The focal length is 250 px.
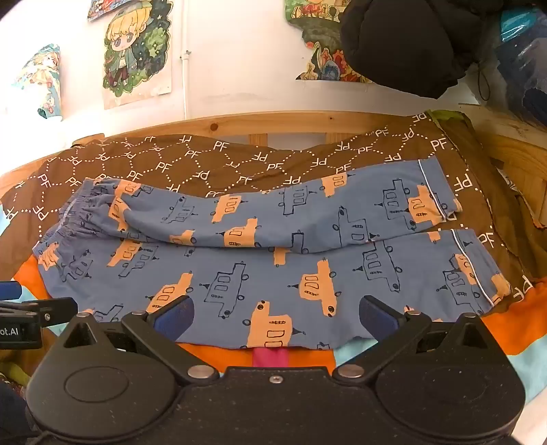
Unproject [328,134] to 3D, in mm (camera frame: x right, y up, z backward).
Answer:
(125, 248, -579)

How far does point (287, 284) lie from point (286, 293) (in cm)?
1.9

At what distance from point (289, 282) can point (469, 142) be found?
1.421ft

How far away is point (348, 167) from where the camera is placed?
456 mm

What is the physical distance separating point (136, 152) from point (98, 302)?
41.5 centimetres

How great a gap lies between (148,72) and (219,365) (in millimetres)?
773

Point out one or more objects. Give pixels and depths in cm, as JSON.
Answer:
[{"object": "dark garment", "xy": [403, 45], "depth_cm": 29.8}]

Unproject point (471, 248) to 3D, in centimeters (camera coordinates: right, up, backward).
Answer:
(24.9, -1.4, -25.7)

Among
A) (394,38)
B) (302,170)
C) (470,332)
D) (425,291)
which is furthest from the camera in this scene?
(302,170)

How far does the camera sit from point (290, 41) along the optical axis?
0.533 meters

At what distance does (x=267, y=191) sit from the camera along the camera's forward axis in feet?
1.483

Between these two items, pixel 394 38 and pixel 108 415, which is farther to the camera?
pixel 394 38

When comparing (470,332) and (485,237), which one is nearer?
(470,332)

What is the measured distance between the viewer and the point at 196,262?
340 mm

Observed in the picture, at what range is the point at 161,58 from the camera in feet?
1.816

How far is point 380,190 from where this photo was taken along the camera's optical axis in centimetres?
37.1

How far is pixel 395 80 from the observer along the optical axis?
1.189 feet

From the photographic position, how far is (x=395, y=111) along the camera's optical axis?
59.1 cm
